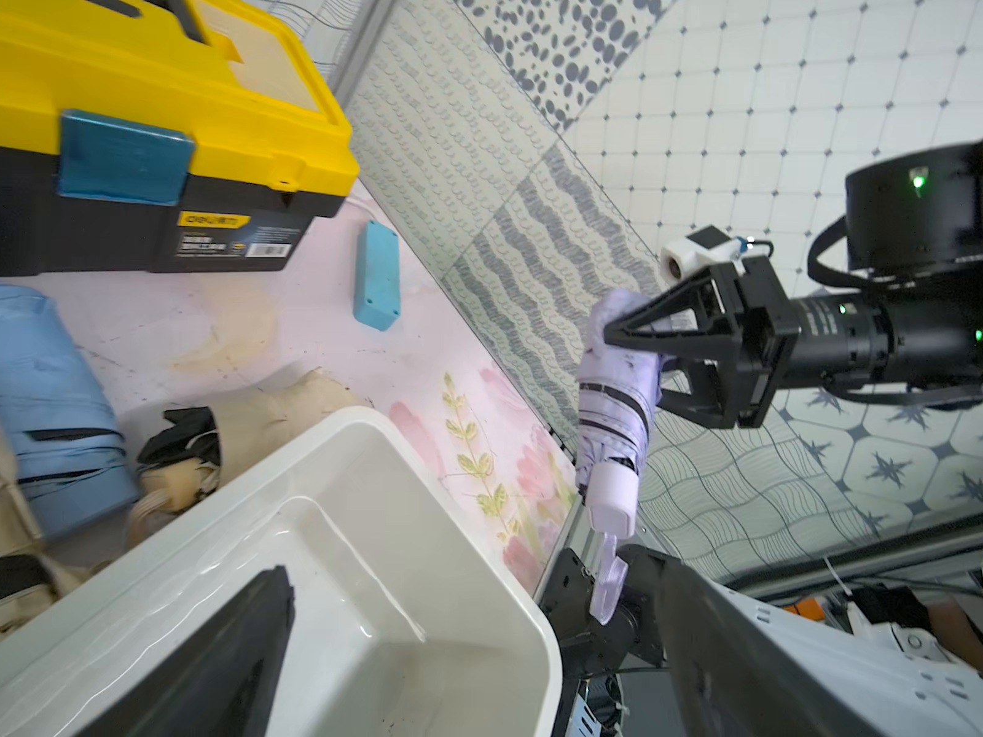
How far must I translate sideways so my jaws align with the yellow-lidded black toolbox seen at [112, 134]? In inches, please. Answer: left 8.6 in
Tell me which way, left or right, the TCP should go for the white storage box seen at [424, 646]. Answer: left
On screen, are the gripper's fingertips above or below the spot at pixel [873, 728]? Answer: above
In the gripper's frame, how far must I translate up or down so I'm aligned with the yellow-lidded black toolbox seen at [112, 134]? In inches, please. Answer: up 3.5 in
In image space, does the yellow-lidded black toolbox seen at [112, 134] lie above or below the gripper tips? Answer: above
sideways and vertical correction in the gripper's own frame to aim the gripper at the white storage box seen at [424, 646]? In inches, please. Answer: left 1.6 in, then down 9.7 in
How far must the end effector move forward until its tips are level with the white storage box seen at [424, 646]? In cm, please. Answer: 13.1 cm
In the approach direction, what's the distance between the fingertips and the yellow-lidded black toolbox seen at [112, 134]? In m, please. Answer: 0.216 m
